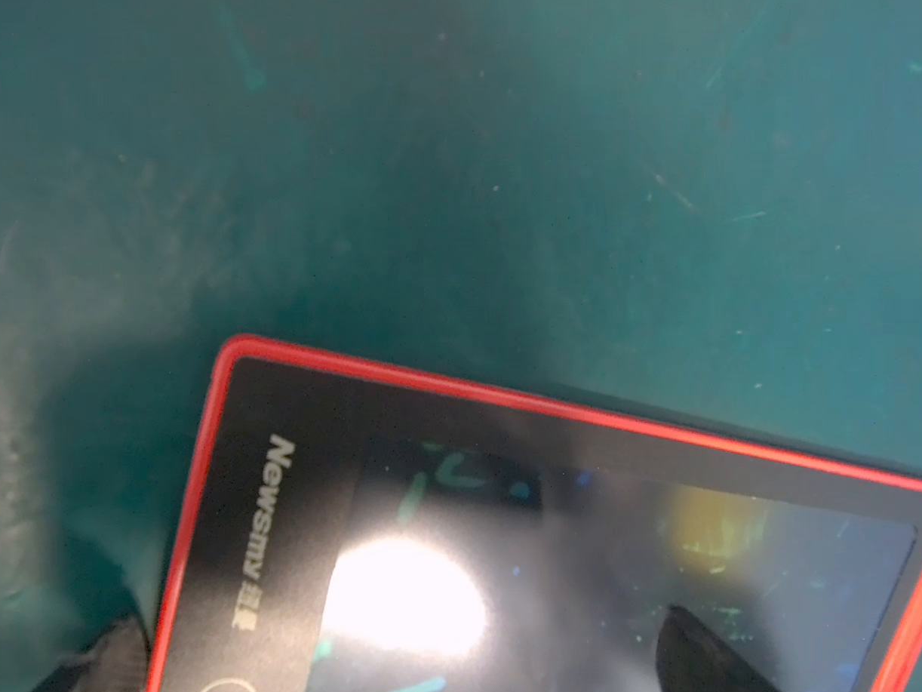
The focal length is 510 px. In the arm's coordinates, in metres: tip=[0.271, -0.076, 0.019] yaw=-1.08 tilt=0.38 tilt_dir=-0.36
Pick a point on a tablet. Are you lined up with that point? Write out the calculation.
Tablet: at (444, 545)
Where the gripper would land: (393, 584)
Error right in the image ≈ 0.011 m
Error up in the image ≈ 0.006 m
Image right, in the arm's axes = (cos(yaw), sin(yaw)) = (cos(-1.08), sin(-1.08)) = (0.471, -0.882)
Image up, in the arm's axes = (-sin(yaw), cos(yaw)) = (0.882, 0.471)
Move = error right × image right + error up × image up = 0.011 × (0.471, -0.882) + 0.006 × (0.882, 0.471) = (0.010, -0.007) m
Target = tip + move = (0.271, -0.076) + (0.010, -0.007) = (0.281, -0.083) m
Distance to move = √(0.010² + (-0.007)²) = 0.012 m
Lined up (within 0.02 m)? 0.012 < 0.02, so yes
